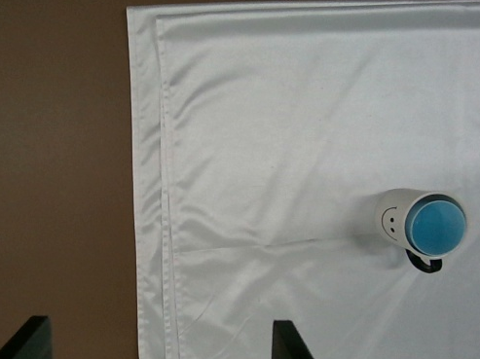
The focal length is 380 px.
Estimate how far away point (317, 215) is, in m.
0.591
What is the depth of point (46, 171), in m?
0.578
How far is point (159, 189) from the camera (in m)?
0.582
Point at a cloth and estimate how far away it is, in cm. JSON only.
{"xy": [281, 113], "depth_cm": 57.3}
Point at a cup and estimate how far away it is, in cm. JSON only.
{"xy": [424, 222], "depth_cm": 50.6}
